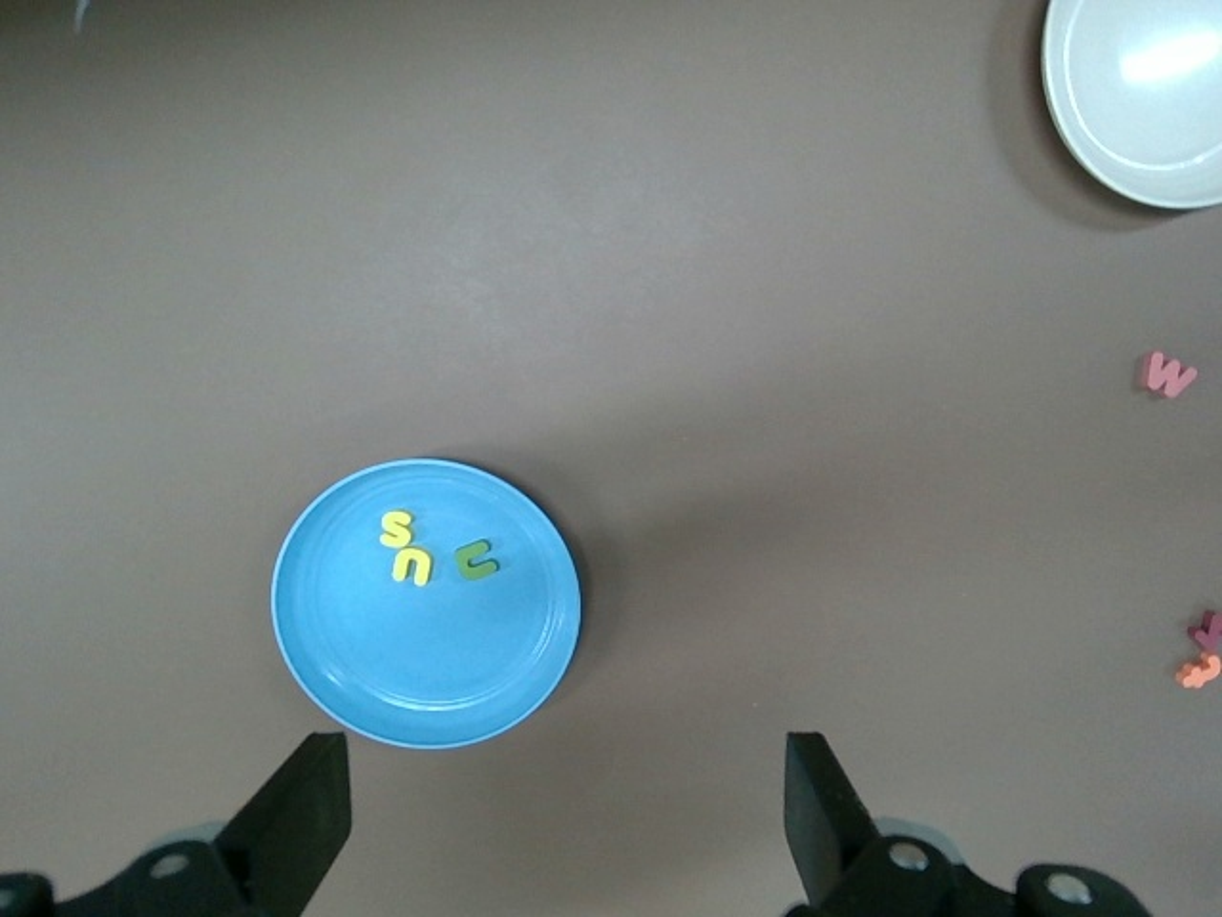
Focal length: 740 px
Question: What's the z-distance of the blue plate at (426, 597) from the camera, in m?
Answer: The blue plate at (426, 597) sits about 0.495 m away.

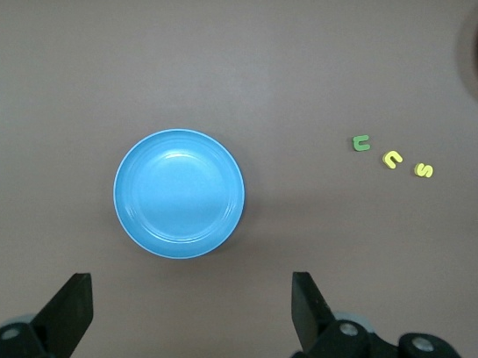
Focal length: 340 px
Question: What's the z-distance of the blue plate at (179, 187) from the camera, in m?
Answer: The blue plate at (179, 187) sits about 0.530 m away.

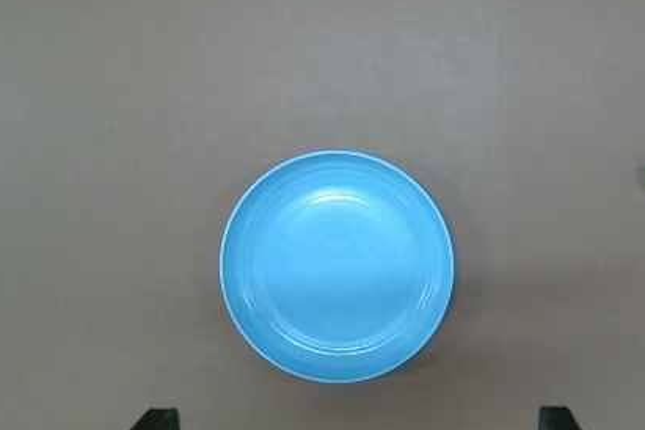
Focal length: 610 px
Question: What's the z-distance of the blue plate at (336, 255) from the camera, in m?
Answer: The blue plate at (336, 255) sits about 0.529 m away.

